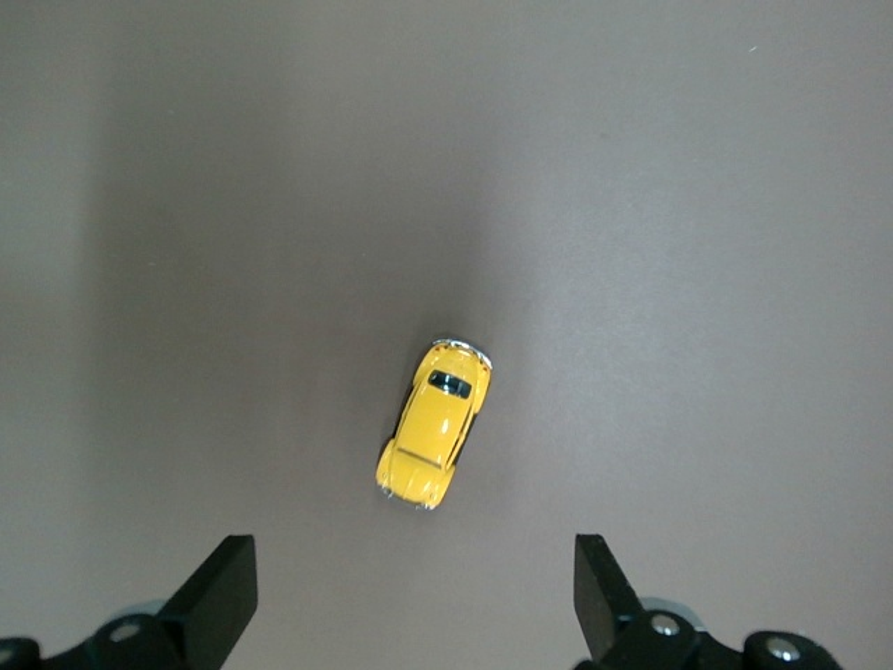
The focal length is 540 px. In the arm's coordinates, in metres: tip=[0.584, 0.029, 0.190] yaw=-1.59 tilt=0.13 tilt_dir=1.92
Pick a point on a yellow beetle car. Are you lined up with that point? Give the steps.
Yellow beetle car: at (451, 383)
Where the gripper would land: (465, 409)
Error right in the image: about -0.009 m
Error up in the image: about 0.015 m
Image right, in the arm's axes = (cos(yaw), sin(yaw)) = (cos(-1.59), sin(-1.59)) = (-0.019, -1.000)
Image up, in the arm's axes = (-sin(yaw), cos(yaw)) = (1.000, -0.019)
Move = error right * image right + error up * image up = -0.009 * (-0.019, -1.000) + 0.015 * (1.000, -0.019) = (0.015, 0.009) m
New position = tip + move = (0.584, 0.029) + (0.015, 0.009) = (0.599, 0.038) m
Length of the move = sqrt(0.015^2 + 0.009^2) = 0.017 m
Lined up (within 0.02 m)? 0.017 < 0.02, so yes
